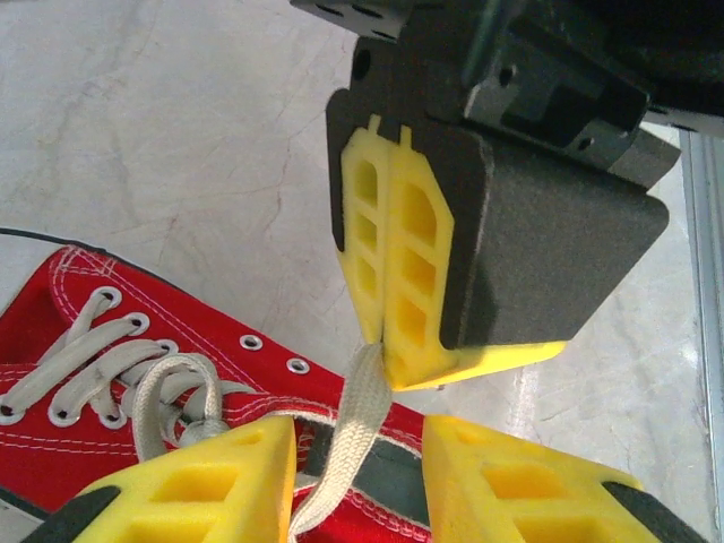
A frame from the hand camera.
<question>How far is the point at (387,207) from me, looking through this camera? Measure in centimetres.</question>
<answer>8.7 centimetres</answer>
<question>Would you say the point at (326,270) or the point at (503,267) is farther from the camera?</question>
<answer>the point at (326,270)</answer>
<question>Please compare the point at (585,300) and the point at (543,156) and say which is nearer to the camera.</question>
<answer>the point at (543,156)</answer>
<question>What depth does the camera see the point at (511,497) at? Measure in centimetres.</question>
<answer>7.3 centimetres</answer>
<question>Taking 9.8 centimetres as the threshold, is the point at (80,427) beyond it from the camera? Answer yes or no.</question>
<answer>yes</answer>
